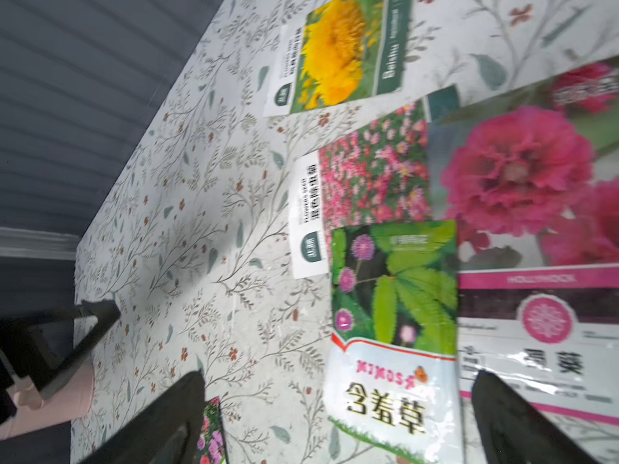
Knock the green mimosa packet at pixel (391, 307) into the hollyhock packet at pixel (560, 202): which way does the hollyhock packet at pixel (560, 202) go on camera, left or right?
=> right
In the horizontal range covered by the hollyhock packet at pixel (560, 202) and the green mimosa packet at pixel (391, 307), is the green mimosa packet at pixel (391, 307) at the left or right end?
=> left
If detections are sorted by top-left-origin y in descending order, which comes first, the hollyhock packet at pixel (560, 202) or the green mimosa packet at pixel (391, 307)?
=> the green mimosa packet
